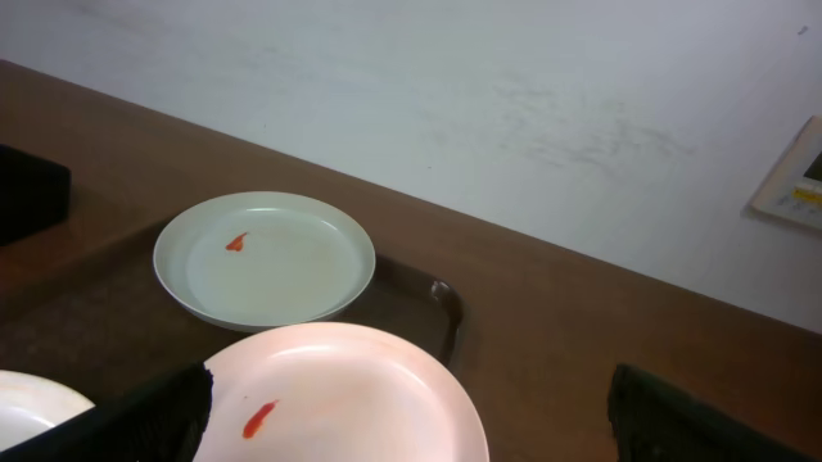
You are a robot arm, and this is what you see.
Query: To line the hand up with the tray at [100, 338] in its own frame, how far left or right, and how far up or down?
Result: 214 mm to the left and 117 mm down
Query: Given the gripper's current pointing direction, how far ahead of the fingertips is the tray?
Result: ~156 mm
